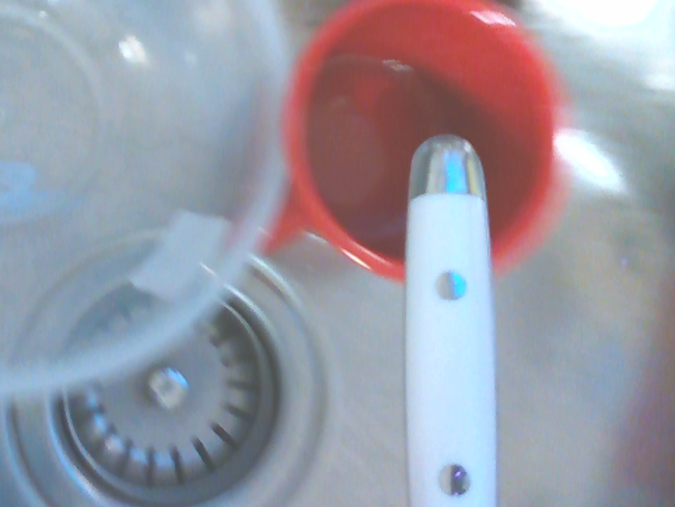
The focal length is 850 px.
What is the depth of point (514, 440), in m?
0.321
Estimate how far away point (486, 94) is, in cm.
27.5
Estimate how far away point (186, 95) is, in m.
0.280
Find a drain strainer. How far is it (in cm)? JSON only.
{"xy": [163, 395], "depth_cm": 31.9}
